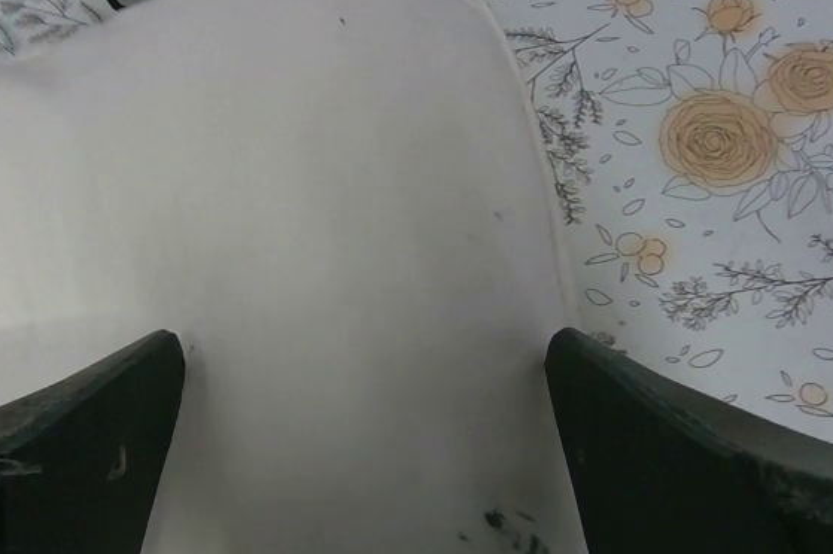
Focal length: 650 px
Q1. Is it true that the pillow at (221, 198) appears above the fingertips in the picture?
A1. yes

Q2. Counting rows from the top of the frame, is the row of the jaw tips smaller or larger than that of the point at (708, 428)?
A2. smaller

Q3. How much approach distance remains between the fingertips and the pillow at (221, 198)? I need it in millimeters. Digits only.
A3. 37

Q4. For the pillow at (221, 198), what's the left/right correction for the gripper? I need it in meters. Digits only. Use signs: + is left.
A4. +0.036

